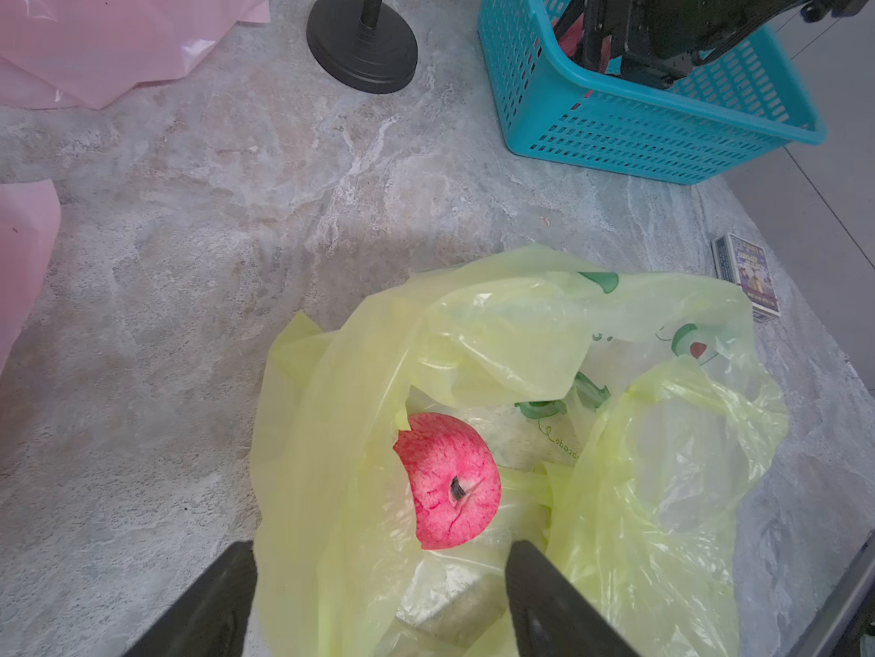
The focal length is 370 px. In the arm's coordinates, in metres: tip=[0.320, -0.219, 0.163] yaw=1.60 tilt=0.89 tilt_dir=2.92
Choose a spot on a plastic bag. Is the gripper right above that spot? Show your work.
Plastic bag: pixel (648, 562)
Spot straight below the gripper: (318, 521)
Gap right in the picture ≈ 0.175 m
Gap up in the picture ≈ -0.021 m
Picture right, in the arm's axes = (cos(yaw), sin(yaw)) = (cos(1.60), sin(1.60)) = (-0.029, 1.000)
Picture up, in the arm's axes = (-sin(yaw), cos(yaw)) = (-1.000, -0.029)
Move = gap right * picture right + gap up * picture up = 0.175 * (-0.029, 1.000) + (-0.021) * (-1.000, -0.029) = (0.016, 0.176) m
Goal = tip + move = (0.320, -0.219) + (0.016, 0.176) = (0.336, -0.043) m
Distance to move = sqrt(0.016^2 + 0.176^2) = 0.177 m
Lined up (within 0.02 m)? 0.177 >= 0.02, so no
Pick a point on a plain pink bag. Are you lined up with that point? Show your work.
Plain pink bag: pixel (24, 53)
Spot straight below the gripper: (318, 521)
Gap right in the picture ≈ -0.191 m
Gap up in the picture ≈ 0.240 m
Picture right, in the arm's axes = (cos(yaw), sin(yaw)) = (cos(1.60), sin(1.60)) = (-0.029, 1.000)
Picture up, in the arm's axes = (-sin(yaw), cos(yaw)) = (-1.000, -0.029)
Move = gap right * picture right + gap up * picture up = -0.191 * (-0.029, 1.000) + 0.240 * (-1.000, -0.029) = (-0.234, -0.198) m
Goal = tip + move = (0.320, -0.219) + (-0.234, -0.198) = (0.086, -0.417) m
Distance to move = sqrt((-0.234)^2 + (-0.198)^2) = 0.307 m
Lined up (within 0.02 m)? 0.307 >= 0.02, so no
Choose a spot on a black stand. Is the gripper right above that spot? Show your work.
Black stand: pixel (360, 39)
Spot straight below the gripper: (318, 521)
Gap right in the picture ≈ 0.012 m
Gap up in the picture ≈ 0.392 m
Picture right, in the arm's axes = (cos(yaw), sin(yaw)) = (cos(1.60), sin(1.60)) = (-0.029, 1.000)
Picture up, in the arm's axes = (-sin(yaw), cos(yaw)) = (-1.000, -0.029)
Move = gap right * picture right + gap up * picture up = 0.012 * (-0.029, 1.000) + 0.392 * (-1.000, -0.029) = (-0.392, 0.001) m
Goal = tip + move = (0.320, -0.219) + (-0.392, 0.001) = (-0.072, -0.218) m
Distance to move = sqrt((-0.392)^2 + 0.001^2) = 0.392 m
Lined up (within 0.02 m)? 0.392 >= 0.02, so no
